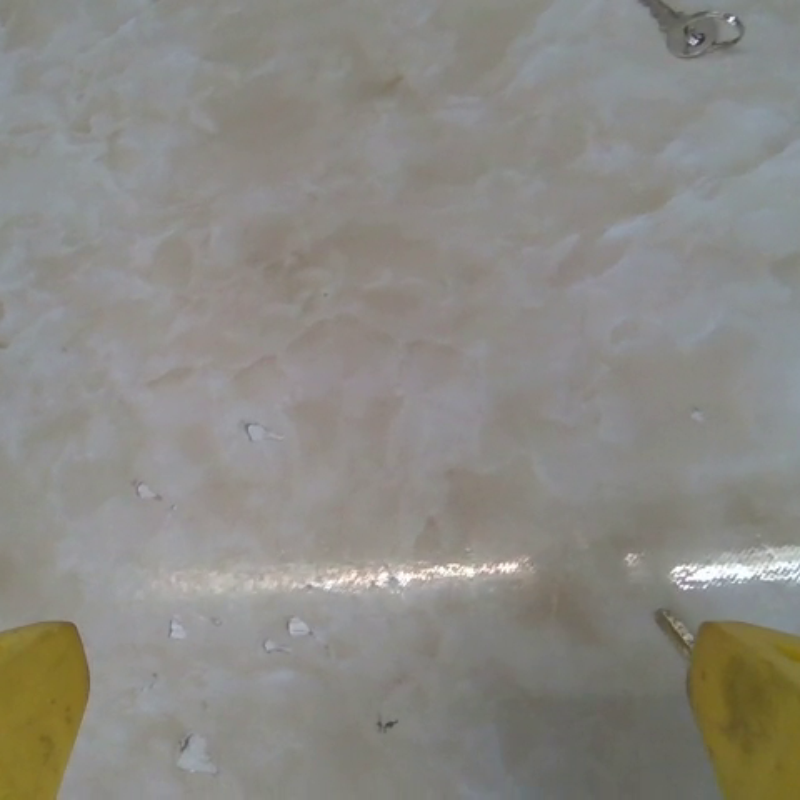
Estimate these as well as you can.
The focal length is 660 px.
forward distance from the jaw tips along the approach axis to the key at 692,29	21 centimeters.
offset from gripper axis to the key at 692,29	12 centimeters to the right and 9 centimeters up.
